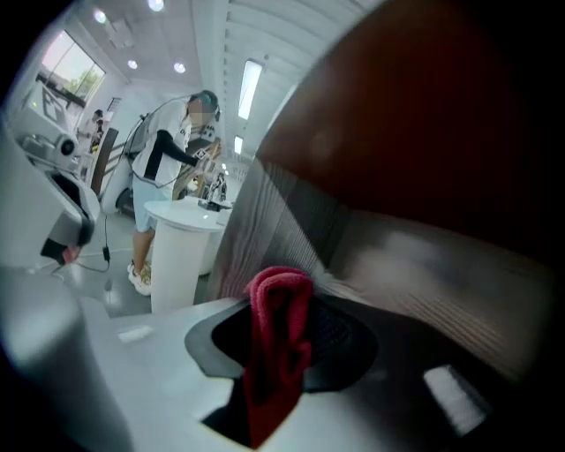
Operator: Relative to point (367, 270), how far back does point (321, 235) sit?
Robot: roughly 3.5 centimeters
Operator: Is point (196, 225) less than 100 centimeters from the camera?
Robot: yes
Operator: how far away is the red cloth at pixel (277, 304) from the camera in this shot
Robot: roughly 9.5 centimeters
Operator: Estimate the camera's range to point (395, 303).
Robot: roughly 8.1 centimeters
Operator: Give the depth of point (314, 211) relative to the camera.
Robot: roughly 13.9 centimeters
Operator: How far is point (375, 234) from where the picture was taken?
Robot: roughly 12.1 centimeters
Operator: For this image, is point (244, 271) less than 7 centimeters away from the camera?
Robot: no
